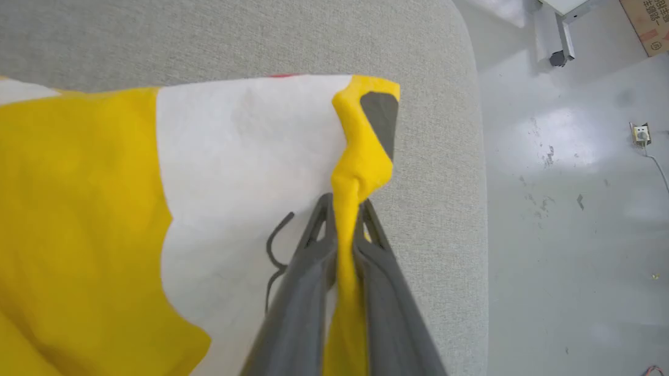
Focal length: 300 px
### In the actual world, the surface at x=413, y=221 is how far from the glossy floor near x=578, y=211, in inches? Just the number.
46.0

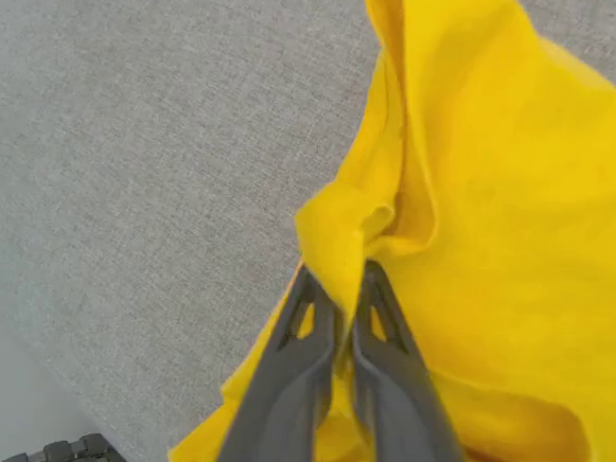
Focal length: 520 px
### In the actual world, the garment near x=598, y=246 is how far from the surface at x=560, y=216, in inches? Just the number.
0.5

